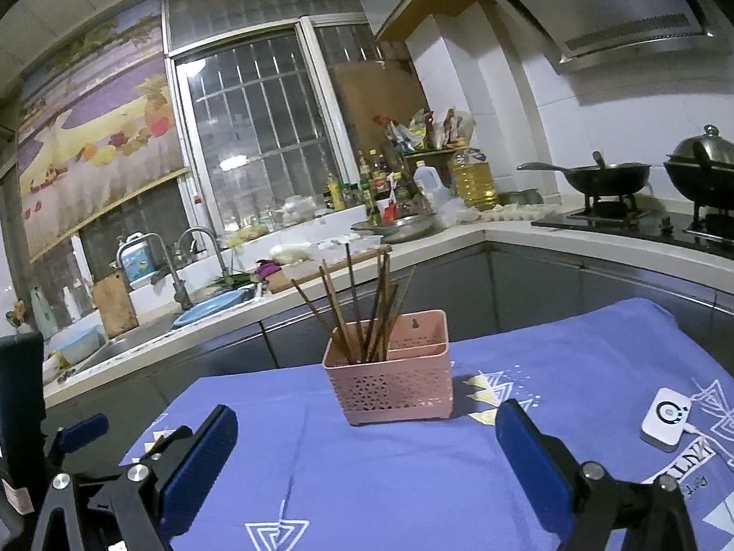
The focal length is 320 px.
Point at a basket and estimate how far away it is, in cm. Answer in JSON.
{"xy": [410, 385], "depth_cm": 39.1}
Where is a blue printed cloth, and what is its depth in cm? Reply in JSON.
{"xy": [328, 526], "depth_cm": 29.2}
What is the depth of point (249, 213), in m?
1.408
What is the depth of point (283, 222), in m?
1.291
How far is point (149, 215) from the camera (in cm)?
114.6
